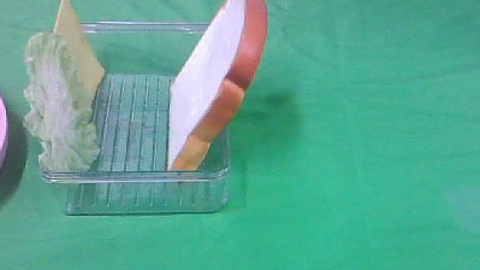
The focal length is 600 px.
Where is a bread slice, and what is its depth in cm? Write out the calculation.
Position in the image: (211, 84)
Edges: (167, 155), (264, 3)
Size in pixels = √((264 - 167)² + (155 - 3)²) = 180 px
Physical size ≈ 13.9 cm
Depth = focal length · physical size / size in pixels = 600 · 13.9 / 180 = 46.3 cm
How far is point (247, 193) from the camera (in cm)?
47.7
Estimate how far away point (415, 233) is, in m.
0.460
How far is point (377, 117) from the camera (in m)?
0.547
